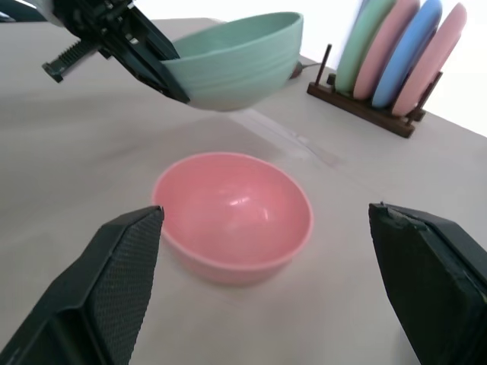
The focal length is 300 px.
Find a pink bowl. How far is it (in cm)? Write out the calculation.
Location: (237, 224)
Edge pixels: (194, 156), (272, 273)
Span in pixels = √((272 − 194)² + (273 − 156)²) = 141 px
True span ≈ 12.1 cm
Distance = focal length × true span ÷ span in pixels = 300 × 12.1 ÷ 141 = 25.7 cm
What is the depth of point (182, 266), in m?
0.243
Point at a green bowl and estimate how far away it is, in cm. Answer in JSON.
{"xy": [233, 64], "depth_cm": 23.7}
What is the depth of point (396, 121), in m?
0.530
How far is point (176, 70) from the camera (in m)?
0.246
